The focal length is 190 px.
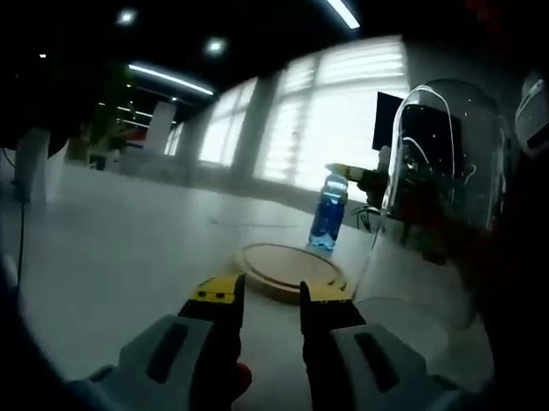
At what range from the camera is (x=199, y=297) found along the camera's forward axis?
0.269ft

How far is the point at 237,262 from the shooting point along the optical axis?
0.237m

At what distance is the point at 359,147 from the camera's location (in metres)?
1.395

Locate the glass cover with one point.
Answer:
(437, 188)

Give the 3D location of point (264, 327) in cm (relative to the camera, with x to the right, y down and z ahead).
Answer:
(-1.0, 10.9, 13.9)

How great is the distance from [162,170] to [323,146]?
1417 millimetres

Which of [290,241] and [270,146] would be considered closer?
[290,241]

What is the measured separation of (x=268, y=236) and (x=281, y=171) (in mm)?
1709

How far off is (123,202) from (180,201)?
247 mm

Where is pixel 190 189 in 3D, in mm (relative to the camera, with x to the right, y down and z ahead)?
(-471, -85, 953)

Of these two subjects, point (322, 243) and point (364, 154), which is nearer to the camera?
point (322, 243)

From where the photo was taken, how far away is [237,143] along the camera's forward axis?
9.546 ft

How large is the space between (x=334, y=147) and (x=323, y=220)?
135.9 cm

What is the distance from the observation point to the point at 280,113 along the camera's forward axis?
222.5 centimetres

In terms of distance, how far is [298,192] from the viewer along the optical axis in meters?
1.862

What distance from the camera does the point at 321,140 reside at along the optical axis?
171.1 cm

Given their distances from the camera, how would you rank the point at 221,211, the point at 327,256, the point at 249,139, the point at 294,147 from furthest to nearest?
the point at 249,139, the point at 294,147, the point at 221,211, the point at 327,256

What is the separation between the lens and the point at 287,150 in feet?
6.742
